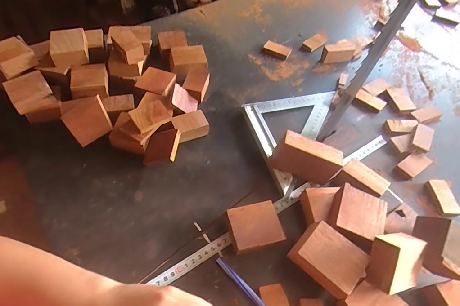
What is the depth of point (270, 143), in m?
0.482
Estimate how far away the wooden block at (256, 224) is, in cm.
38.0
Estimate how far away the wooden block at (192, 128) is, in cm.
47.6
